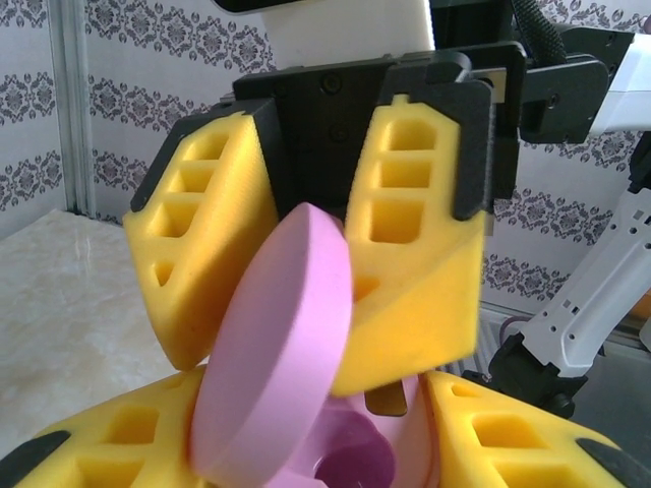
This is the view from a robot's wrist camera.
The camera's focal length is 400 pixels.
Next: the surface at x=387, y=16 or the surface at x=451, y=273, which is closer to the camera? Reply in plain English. The surface at x=451, y=273 sits closer.
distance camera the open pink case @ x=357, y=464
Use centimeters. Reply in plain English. That's 7.9 cm.
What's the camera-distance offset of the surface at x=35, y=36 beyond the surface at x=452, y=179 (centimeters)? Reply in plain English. My estimate is 53.3 cm.
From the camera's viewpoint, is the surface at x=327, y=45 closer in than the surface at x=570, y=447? No.
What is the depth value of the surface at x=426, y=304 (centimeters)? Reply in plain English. I'd estimate 7.0 cm.
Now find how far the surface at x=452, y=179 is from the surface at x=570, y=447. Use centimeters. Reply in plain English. About 5.1 cm.
